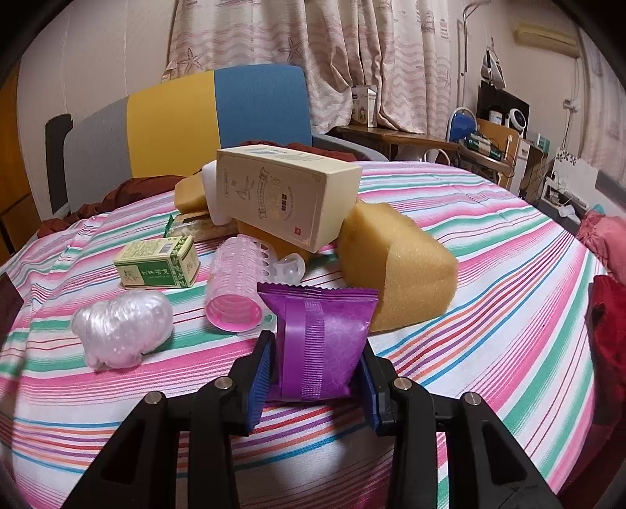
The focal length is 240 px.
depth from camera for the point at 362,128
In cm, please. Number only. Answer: 94.0
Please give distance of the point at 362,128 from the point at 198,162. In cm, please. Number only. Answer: 72.3
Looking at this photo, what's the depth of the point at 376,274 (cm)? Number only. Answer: 12.4
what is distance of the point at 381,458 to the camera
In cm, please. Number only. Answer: 8.1
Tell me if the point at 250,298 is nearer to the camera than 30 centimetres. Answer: yes
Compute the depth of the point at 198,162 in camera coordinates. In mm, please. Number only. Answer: 768
